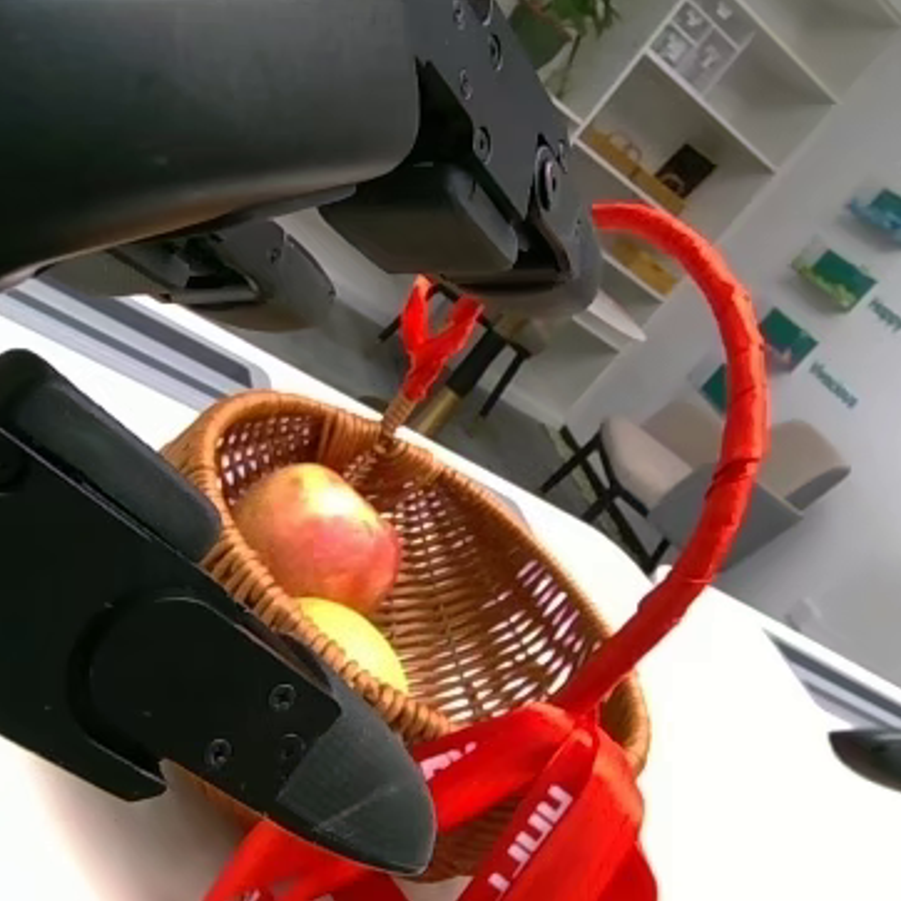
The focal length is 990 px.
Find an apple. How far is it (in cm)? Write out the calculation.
Position in the image: (324, 541)
Endpoints: (261, 481), (379, 599)
Size in pixels = sqrt((379 - 261)^2 + (599 - 481)^2) = 167 px
Real size ≈ 5.7 cm
Depth = focal length * real size / size in pixels = 990 * 5.7 / 167 = 33.8 cm
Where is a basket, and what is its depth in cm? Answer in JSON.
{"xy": [489, 628], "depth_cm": 41.1}
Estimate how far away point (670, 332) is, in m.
3.984
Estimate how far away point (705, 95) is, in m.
3.875
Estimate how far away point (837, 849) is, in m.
0.564
